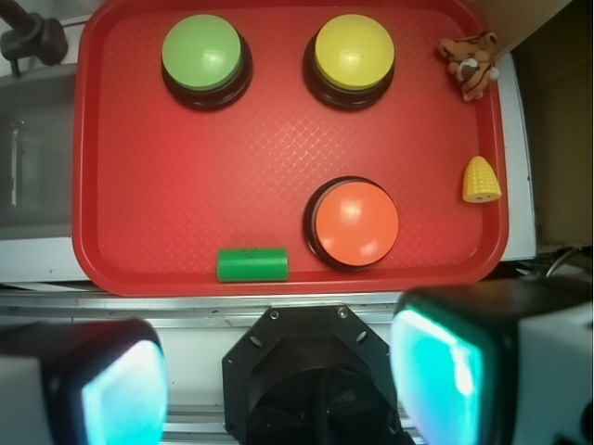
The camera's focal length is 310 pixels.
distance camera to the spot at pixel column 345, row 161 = 292 mm
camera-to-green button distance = 260 mm
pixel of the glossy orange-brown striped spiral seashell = Not found
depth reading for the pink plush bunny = Not in the image
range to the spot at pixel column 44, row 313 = 286 mm
